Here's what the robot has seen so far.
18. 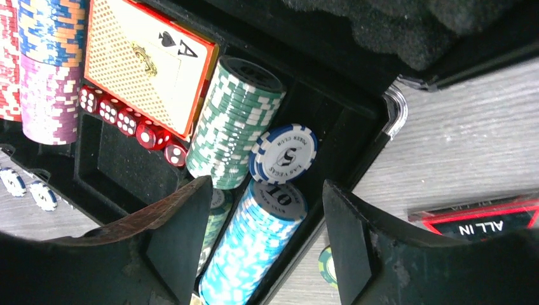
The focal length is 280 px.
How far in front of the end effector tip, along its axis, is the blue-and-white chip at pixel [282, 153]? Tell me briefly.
Around 0.02 m forward.
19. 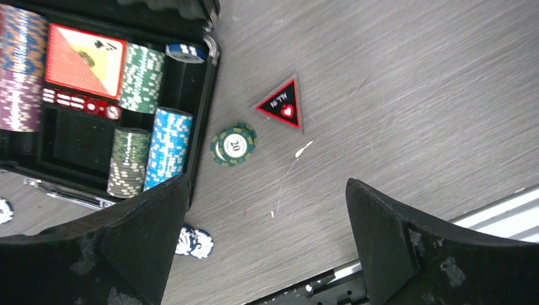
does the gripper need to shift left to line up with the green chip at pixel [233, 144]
Yes
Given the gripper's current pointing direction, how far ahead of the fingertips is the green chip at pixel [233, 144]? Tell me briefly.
0.12 m more.
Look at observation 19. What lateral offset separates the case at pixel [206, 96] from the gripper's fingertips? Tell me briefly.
Estimate: 0.07 m to the left.
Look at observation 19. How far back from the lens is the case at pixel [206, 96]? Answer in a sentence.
Its depth is about 0.30 m.
